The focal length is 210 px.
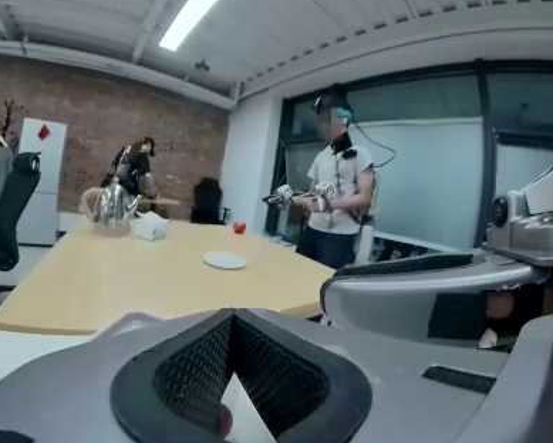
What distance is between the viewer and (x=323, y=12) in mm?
1578

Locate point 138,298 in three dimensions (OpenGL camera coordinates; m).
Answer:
(-0.278, -0.169, -0.379)

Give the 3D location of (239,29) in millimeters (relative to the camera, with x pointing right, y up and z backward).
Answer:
(-316, 2175, -1882)

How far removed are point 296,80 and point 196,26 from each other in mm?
1419

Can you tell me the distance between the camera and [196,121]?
322.3 centimetres

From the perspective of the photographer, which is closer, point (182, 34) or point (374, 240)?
point (182, 34)

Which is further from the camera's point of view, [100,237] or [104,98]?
[104,98]

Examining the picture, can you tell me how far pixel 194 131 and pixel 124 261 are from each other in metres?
3.298

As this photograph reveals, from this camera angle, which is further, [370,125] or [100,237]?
[370,125]

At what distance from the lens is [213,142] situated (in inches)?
139.03

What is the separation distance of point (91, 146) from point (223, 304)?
319.4 centimetres

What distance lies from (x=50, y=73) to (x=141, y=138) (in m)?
1.672

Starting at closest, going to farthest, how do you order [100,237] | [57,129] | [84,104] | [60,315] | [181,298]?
[60,315] < [181,298] < [100,237] < [57,129] < [84,104]

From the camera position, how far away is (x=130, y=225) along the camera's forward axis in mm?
863

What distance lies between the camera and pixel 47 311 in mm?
227

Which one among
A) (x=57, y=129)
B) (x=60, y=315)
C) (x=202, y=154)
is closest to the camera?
(x=60, y=315)

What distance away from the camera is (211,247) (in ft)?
2.846

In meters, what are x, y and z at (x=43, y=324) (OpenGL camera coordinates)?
(-0.349, -0.176, -0.201)

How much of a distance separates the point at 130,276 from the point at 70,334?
0.242 metres

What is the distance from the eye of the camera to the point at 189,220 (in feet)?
11.017

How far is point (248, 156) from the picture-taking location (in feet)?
10.708

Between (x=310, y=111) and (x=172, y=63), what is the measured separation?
2239 mm

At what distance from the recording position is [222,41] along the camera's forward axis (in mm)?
2115
